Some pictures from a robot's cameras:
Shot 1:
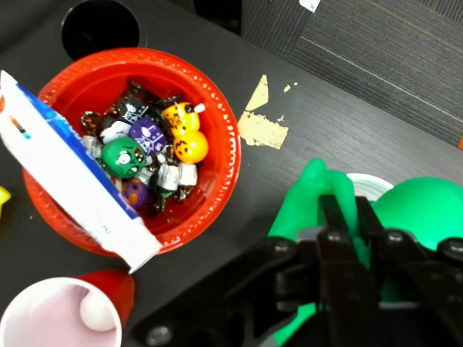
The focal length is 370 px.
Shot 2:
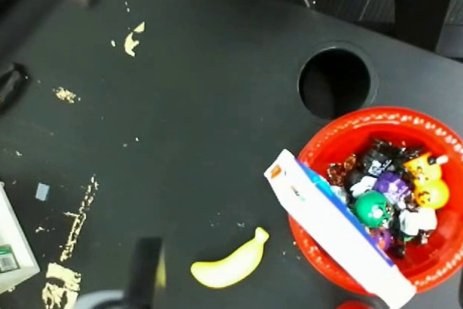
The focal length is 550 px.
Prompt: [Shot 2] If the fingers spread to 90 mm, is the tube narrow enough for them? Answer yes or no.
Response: yes

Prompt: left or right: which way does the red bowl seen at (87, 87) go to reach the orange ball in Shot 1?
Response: right

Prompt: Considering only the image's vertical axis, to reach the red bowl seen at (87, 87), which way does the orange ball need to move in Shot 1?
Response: up

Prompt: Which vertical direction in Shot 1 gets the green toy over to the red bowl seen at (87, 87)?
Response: up

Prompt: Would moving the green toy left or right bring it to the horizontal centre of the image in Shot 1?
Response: right

